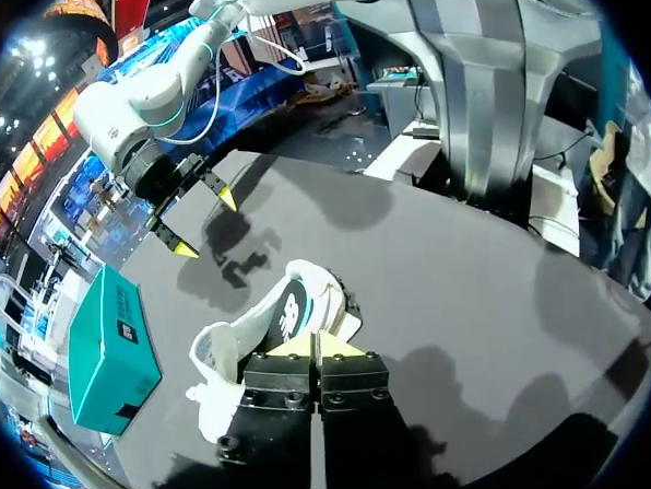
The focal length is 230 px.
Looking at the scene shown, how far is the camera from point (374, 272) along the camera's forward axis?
336 mm

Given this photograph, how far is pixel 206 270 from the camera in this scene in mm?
466

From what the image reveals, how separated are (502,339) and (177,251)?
461 mm

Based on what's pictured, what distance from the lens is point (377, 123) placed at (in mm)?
2198

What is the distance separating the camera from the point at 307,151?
7.312ft

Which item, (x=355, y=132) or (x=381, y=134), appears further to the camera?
(x=355, y=132)

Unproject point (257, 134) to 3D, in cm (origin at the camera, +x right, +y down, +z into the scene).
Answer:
(-100.7, -163.4, 304.9)

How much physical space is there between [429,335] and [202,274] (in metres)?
0.460

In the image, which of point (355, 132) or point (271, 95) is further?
point (271, 95)

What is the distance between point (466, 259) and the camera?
0.964ft

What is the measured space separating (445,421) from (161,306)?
1.993ft

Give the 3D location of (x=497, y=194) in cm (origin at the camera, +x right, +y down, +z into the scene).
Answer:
(54.2, -15.9, 56.9)

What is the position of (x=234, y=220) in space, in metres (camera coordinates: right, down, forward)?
(-0.226, -0.060, 0.542)

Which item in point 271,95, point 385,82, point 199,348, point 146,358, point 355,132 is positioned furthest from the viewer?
point 271,95

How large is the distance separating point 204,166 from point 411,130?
94.4cm

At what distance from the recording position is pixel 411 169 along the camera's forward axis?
0.781 m

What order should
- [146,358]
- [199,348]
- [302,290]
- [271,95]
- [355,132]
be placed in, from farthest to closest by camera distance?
[271,95] > [355,132] > [146,358] > [302,290] > [199,348]

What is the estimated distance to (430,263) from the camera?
0.313 metres

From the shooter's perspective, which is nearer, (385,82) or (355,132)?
(385,82)

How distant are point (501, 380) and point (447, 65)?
66.7 cm

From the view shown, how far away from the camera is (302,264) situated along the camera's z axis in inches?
9.32

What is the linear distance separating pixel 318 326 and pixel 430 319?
14.8 cm

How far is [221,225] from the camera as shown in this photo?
1.809 ft
